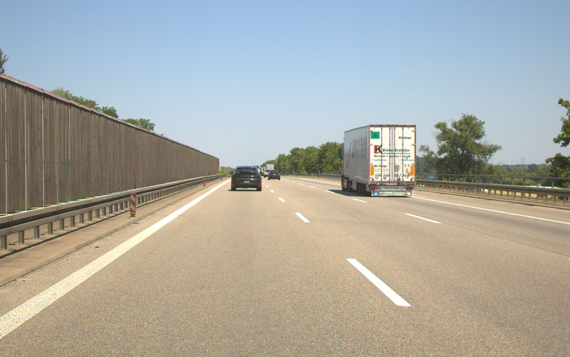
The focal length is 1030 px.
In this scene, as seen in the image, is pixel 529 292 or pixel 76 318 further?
pixel 529 292

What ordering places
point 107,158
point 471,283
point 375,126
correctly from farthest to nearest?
point 375,126 > point 107,158 > point 471,283

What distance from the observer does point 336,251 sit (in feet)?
61.3

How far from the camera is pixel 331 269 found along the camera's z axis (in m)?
15.4

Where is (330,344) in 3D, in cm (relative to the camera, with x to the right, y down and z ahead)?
(39, 142, 883)

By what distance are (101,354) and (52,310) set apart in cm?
264

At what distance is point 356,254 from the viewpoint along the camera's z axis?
1826 cm

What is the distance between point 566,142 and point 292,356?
4869cm

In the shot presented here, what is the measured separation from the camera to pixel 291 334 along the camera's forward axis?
9.46m

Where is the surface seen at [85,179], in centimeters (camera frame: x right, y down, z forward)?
(-602, 3, 3093)

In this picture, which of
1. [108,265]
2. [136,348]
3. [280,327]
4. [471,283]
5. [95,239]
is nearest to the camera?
[136,348]

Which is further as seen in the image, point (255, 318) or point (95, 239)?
point (95, 239)

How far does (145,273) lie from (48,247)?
150 inches

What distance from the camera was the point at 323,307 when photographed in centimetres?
1129

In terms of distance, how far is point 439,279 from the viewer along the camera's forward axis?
14225mm

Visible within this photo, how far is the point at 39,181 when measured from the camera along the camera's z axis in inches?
958

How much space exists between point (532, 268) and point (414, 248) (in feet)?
13.2

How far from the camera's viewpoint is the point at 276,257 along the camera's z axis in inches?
692

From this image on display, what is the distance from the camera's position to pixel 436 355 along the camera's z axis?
8.51m

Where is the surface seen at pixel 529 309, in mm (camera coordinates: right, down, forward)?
(2667, 1421, 11216)

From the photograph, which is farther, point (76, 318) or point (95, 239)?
point (95, 239)

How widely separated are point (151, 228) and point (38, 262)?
9.82 m

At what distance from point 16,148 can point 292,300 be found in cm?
1200
